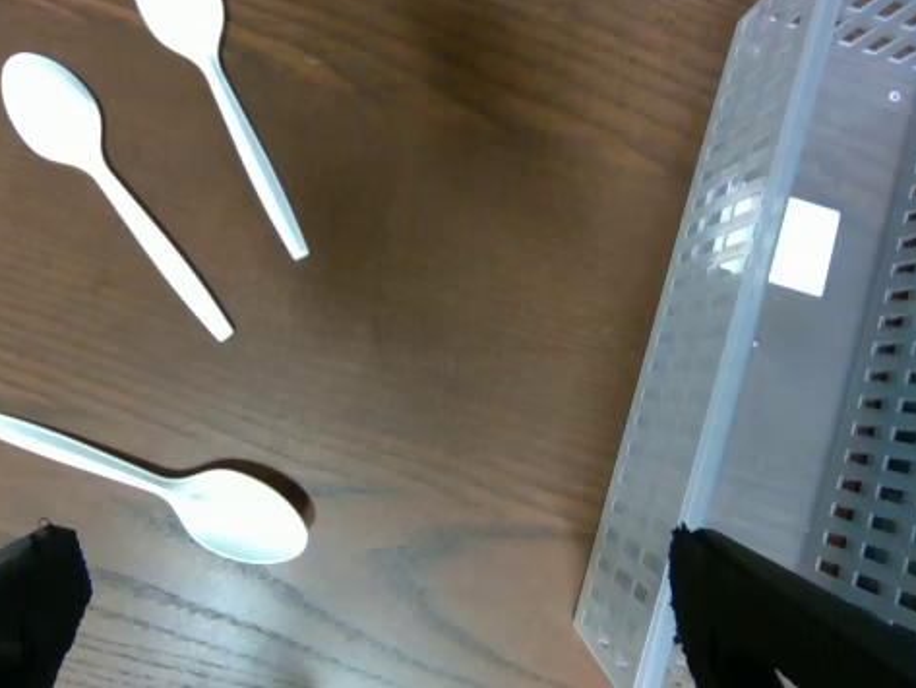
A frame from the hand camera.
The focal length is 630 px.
For the white basket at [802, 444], what's the left/right correction for the gripper? Answer in a sentence.
The left/right displacement of the white basket relative to the tool tip is 214 mm right.
For the white plastic spoon at [192, 26], what's the left/right correction for the gripper? Answer in a sentence.
The left/right displacement of the white plastic spoon at [192, 26] relative to the tool tip is 84 mm left.
Determine the axial distance between the fingertips and the white plastic spoon at [192, 26]. Answer in a sentence.
The approach-axis offset between the TCP and the white plastic spoon at [192, 26] is 260 mm.
Quick check: fingertips to the white basket, along the approach axis, how far? Answer in a sentence.
Measured along the approach axis, the fingertips are short of the white basket by 185 mm.
